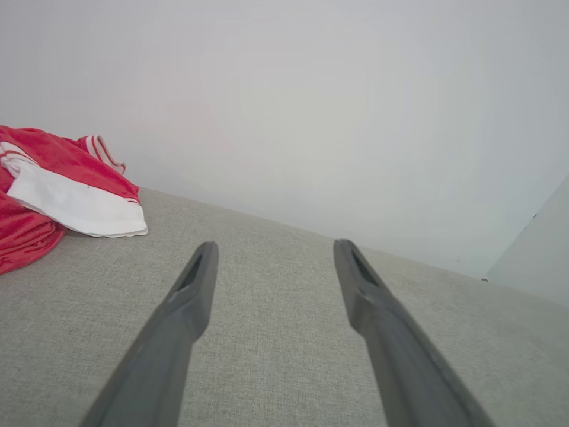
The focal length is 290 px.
Please report the distance between the lens and the point at <436, 103>. Measure in metres. Tell me briefly.
Close to 0.534 m.

Please report the distance between the lens and the point at <479, 376>. Measure in metres. Tell me briefly.
Close to 0.299 m.

Please report the distance between the lens and the point at <558, 150>. Measure in metres. Tell me briefly.
Close to 0.607 m.

Please report the distance between the lens and the point at <215, 145>. Measure in metres. Tell me briefly.
Close to 0.542 m.

Please report the distance between the lens and the point at <32, 310>. Measure in metres. Tell me briefly.
Close to 0.218 m.

